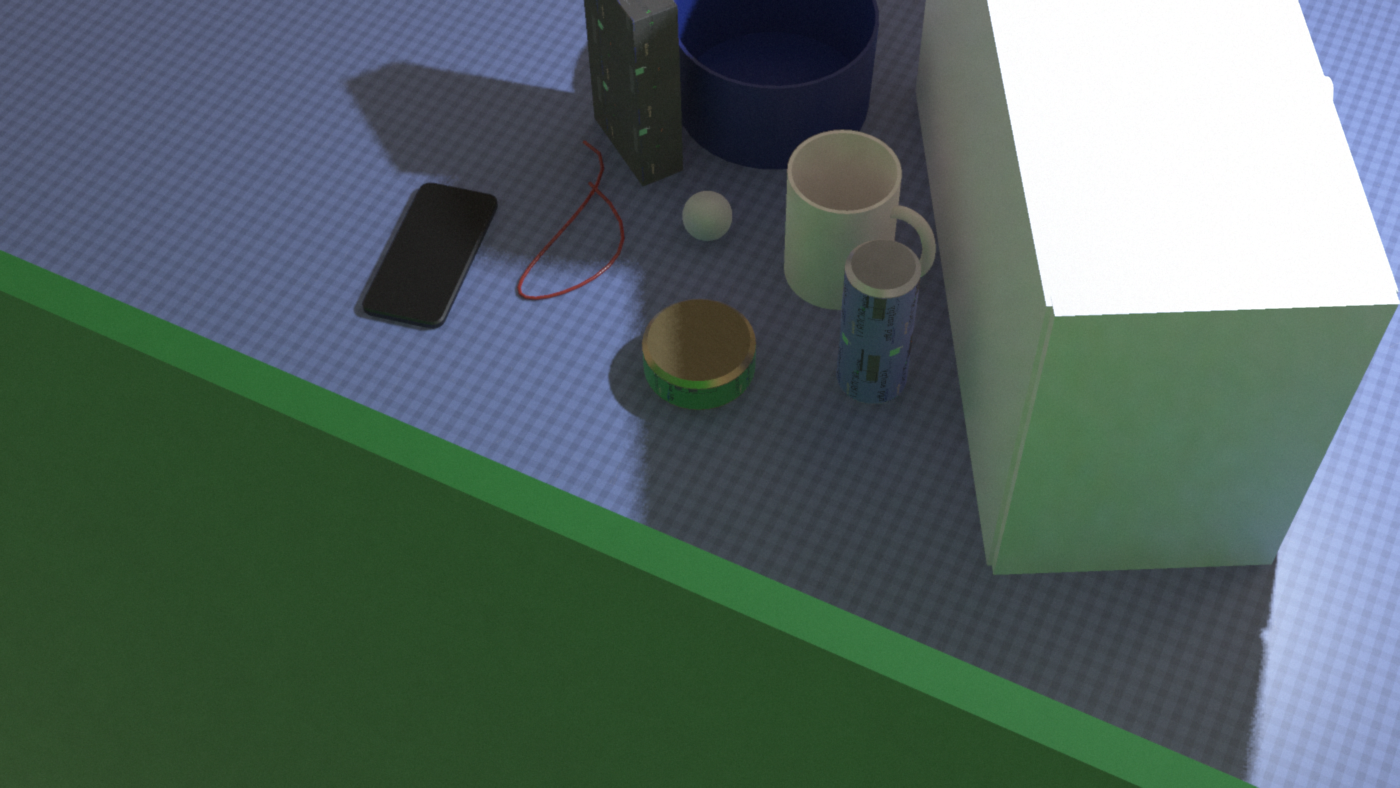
Question: How distant is the box at (637, 82) from the ball at (707, 215)?
Answer: 0.4 ft

Question: Give me the direct distance from the can at (699, 354) to the phone at (430, 255).
Answer: 0.8 ft

Question: What's the depth of the phone at (430, 255) in this frame?
Answer: 4.6 ft

Question: If I drew a straight line from the spot at pixel (913, 632) to the spot at pixel (1338, 207), how long would it be?
Answer: 1.3 ft

Question: Quick check: how far is the spot at pixel (861, 400) from the spot at pixel (1290, 667)?
Answer: 1.2 ft

Question: From this vantage point, how far off is the ball at (707, 215)?
Answer: 4.5 ft

Question: What distance is there between the spot at pixel (710, 237) and the spot at pixel (1134, 303)?
Answer: 1.5 ft

